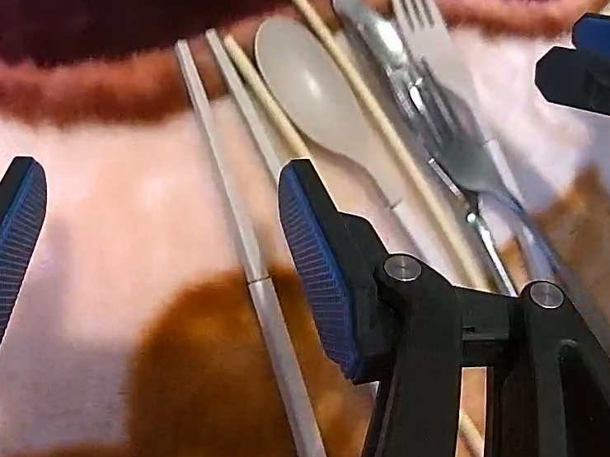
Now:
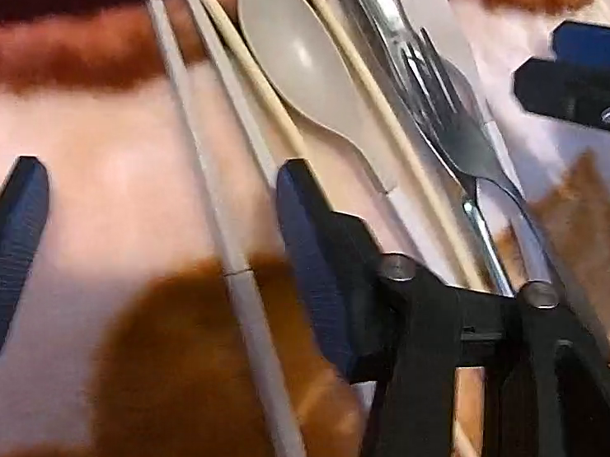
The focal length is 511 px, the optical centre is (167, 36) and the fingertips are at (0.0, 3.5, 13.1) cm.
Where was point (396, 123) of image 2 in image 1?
[401, 145]
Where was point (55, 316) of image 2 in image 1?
[91, 325]
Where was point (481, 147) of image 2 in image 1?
[483, 164]
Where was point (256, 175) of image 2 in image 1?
[273, 194]
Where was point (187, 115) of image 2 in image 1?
[212, 144]
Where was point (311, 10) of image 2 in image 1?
[321, 47]
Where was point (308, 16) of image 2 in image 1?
[318, 53]
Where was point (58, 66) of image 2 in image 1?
[96, 103]
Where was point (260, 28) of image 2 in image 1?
[274, 65]
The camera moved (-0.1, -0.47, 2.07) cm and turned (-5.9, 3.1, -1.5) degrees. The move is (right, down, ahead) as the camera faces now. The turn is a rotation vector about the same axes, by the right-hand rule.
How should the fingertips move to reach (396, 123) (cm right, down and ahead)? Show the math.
Match in image 1: (401, 145)
Lens distortion: too large to triangulate
Depth by eye ≈ 15.3 cm
Right of the camera ≈ 7.5 cm
Down from the camera ≈ 2.9 cm
From the fingertips = (right, down, depth) − fingertips = (7.5, 2.9, 15.3) − (0.0, 3.5, 13.1) = (7.5, -0.6, 2.2) cm
Between the fingers? no
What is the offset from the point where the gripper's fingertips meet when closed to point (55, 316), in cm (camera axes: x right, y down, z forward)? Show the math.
Match in image 1: (91, 325)
Lens distortion: significant, but it mostly cancels in the depth
With the camera's turn undone = (91, 325) rotated by (5.9, -3.1, 1.5) degrees = (60, 259)
Disparity in y = 259 − 316 = -57 px
Pixels from centre = 259 − 36 = 223 px
Depth = (focal length × move down − pixels from centre × move ahead) ÷ disparity = (511 × (-0.47) − 223 × 2.07) ÷ (-57) = (-240.17 − 461.61) ÷ (-57) = -701.78 ÷ (-57) = 12.3 cm
Right of the camera ≈ -3.1 cm
Down from the camera ≈ 7.7 cm
From the fingertips = (right, down, depth) − fingertips = (-3.1, 7.7, 12.3) − (0.0, 3.5, 13.1) = (-3.1, 4.2, -0.8) cm
Between the fingers? no
